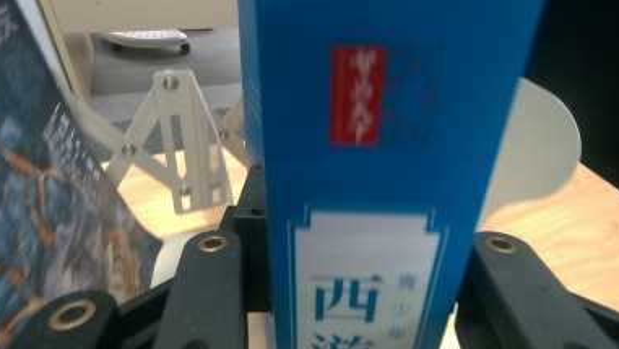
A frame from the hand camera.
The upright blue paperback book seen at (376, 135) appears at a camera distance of 0.052 m.
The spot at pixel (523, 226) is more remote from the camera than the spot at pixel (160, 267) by 0.092 m.
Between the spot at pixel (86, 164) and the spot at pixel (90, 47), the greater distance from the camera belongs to the spot at pixel (90, 47).
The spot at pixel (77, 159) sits 0.199 m from the camera.
